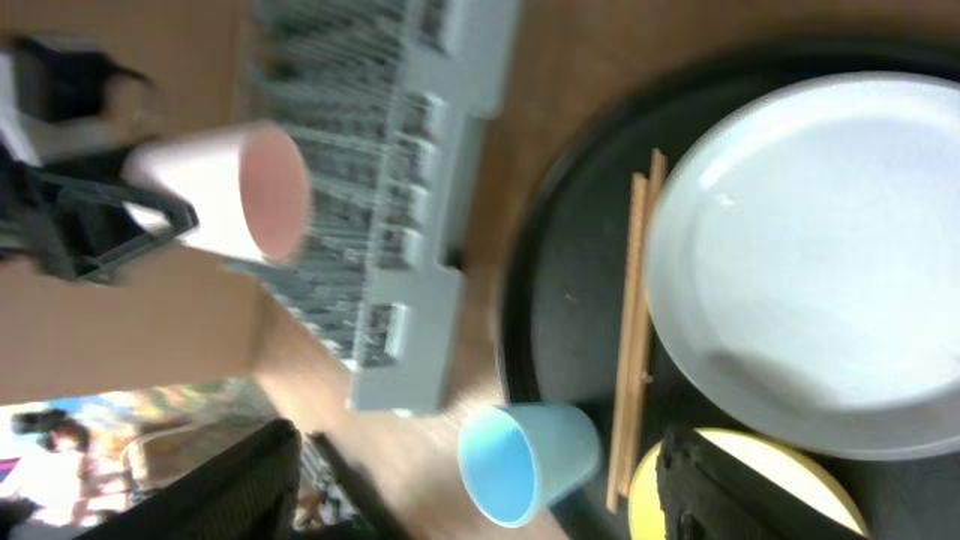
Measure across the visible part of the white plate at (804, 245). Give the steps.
Actual size ≈ 18.9 cm
Opposite edges: (802, 84), (802, 444)
Size in the image = 444 - 84 = 360 px
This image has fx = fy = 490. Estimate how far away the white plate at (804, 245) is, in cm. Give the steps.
Distance from the camera = focal length × actual size / size in the image = 490 × 18.9 / 360 = 25.7 cm
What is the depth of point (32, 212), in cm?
26.2
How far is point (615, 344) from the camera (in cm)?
35.7
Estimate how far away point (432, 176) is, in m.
0.440
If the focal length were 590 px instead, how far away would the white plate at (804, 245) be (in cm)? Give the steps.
Distance from the camera = focal length × actual size / size in the image = 590 × 18.9 / 360 = 31.0 cm
